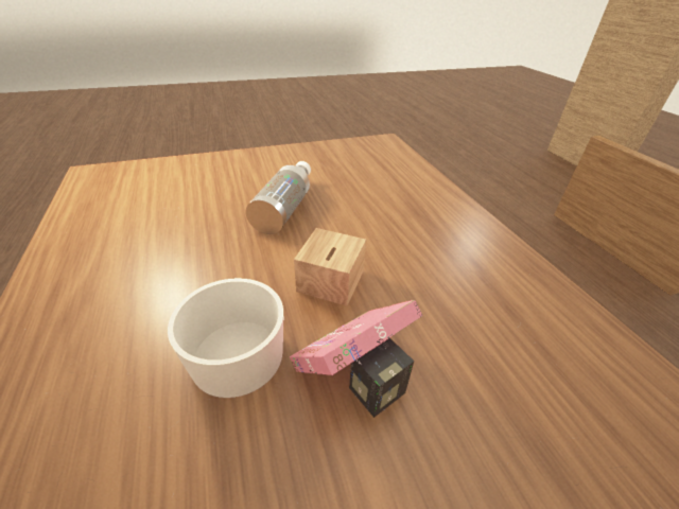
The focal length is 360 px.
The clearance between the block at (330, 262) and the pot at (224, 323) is 2.4 in.
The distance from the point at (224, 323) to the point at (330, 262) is 5.9 in.
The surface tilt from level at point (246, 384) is 84 degrees.
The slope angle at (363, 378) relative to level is 89 degrees.
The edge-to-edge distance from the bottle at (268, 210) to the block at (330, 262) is 3.0 in.
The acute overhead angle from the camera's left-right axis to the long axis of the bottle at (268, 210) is 75 degrees.
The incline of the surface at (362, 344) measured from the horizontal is 40 degrees.
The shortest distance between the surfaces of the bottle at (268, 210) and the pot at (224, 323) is 6.8 in.
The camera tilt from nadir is 51 degrees.
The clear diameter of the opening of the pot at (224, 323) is 4.1 in.
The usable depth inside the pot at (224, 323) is 2.5 in.
